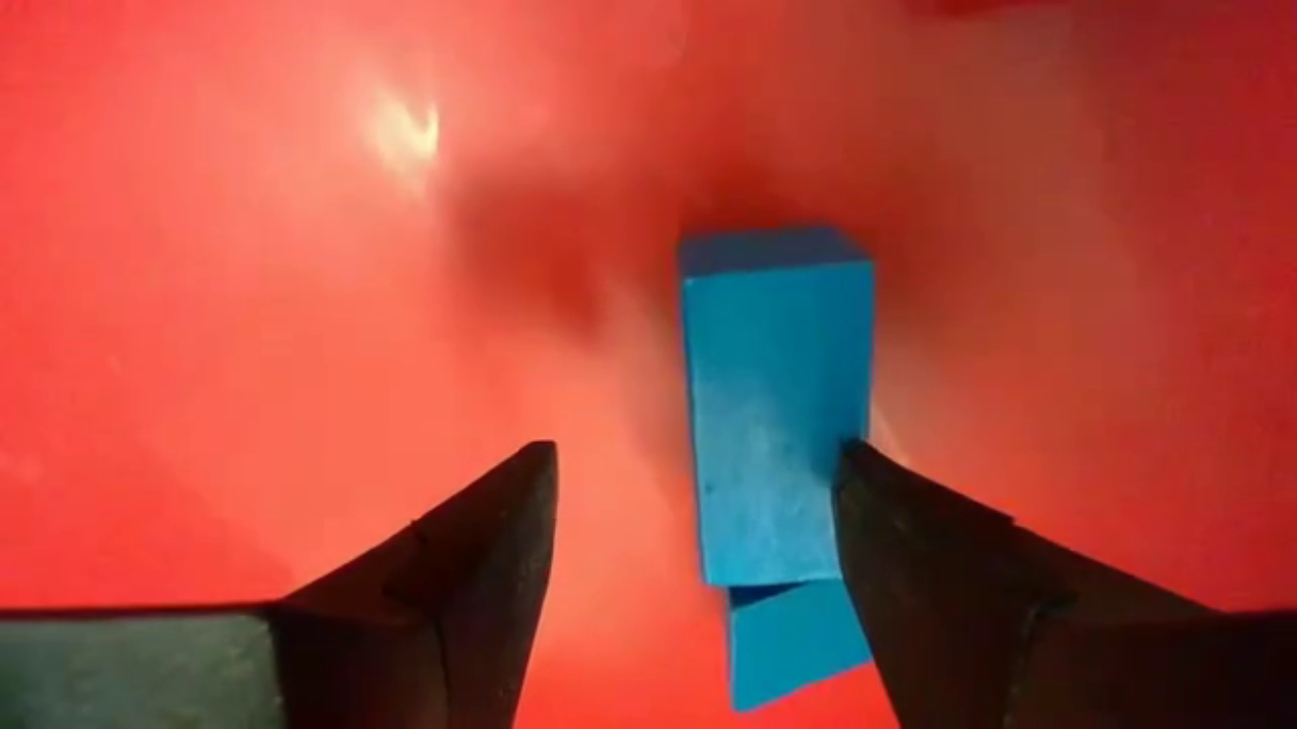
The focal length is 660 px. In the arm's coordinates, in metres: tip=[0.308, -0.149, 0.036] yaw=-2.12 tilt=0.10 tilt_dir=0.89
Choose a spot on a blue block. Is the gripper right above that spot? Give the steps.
Blue block: at (775, 395)
Spot straight below the gripper: (706, 465)
Offset right in the picture ≈ 0.011 m
Offset up in the picture ≈ 0.013 m
Picture right, in the arm's axes = (cos(yaw), sin(yaw)) = (cos(-2.12), sin(-2.12)) = (-0.522, -0.853)
Picture up, in the arm's axes = (-sin(yaw), cos(yaw)) = (0.853, -0.522)
Move = offset right · picture right + offset up · picture up = 0.011 · (-0.522, -0.853) + 0.013 · (0.853, -0.522) = (0.005, -0.016) m
Target = tip + move = (0.308, -0.149) + (0.005, -0.016) = (0.313, -0.165) m
Length of the move = √(0.005² + (-0.016)²) = 0.017 m
Lined up (within 0.02 m)? 0.017 < 0.02, so yes
